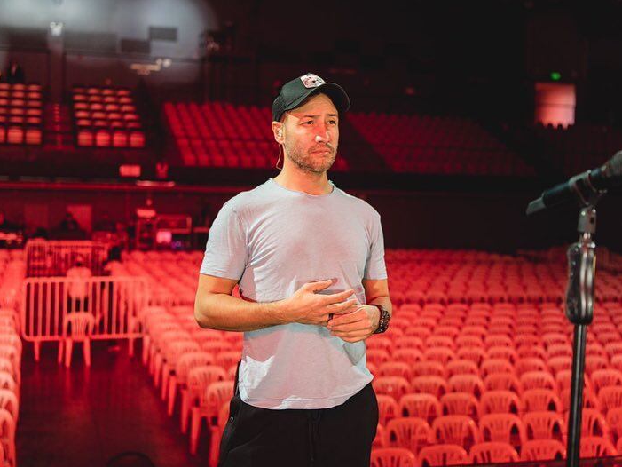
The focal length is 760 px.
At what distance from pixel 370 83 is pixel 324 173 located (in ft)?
74.6

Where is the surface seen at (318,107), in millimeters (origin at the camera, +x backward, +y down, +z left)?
(-1790, -299, -19)

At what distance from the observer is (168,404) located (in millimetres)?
8095

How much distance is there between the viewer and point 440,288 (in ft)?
41.8

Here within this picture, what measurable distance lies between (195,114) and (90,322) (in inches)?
465

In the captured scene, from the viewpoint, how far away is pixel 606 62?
78.2ft

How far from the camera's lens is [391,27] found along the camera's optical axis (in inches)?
941

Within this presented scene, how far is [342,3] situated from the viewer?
77.3 ft

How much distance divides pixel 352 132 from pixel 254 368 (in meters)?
20.3

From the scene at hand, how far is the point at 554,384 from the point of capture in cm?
713

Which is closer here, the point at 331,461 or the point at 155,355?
the point at 331,461

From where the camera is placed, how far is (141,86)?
2186 centimetres

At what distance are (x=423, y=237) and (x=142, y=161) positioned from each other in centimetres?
796

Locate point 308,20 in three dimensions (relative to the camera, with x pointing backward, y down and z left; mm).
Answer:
(-23314, -6607, 81)

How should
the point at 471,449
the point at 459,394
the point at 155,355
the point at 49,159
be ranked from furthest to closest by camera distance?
the point at 49,159 > the point at 155,355 > the point at 459,394 > the point at 471,449

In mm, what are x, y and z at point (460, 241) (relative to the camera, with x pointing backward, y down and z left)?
(-21433, 211, -4247)

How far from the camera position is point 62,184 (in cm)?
1894

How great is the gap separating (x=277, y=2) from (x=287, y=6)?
352mm

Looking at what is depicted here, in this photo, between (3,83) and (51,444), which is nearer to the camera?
(51,444)

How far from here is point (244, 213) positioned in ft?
5.82

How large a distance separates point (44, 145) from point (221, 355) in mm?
13400

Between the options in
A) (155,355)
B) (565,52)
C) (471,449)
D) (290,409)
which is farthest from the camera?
(565,52)

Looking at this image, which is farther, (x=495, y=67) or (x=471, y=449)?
(x=495, y=67)
